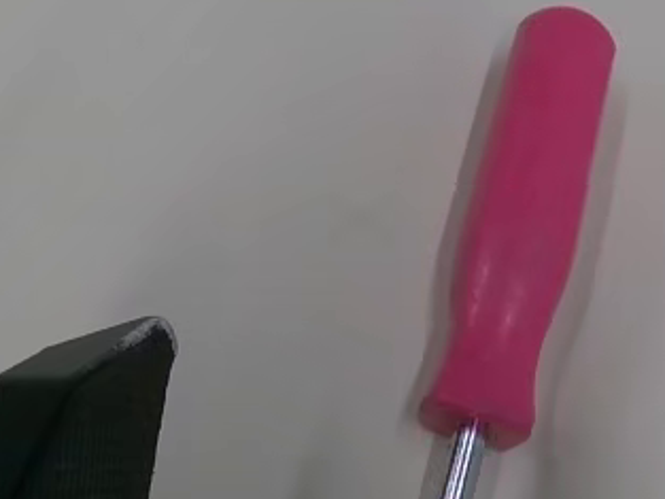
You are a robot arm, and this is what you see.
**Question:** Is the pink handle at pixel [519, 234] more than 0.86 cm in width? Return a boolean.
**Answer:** True

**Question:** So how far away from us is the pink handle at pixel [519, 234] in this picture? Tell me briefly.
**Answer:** The pink handle at pixel [519, 234] appears at a camera distance of 14.8 cm.

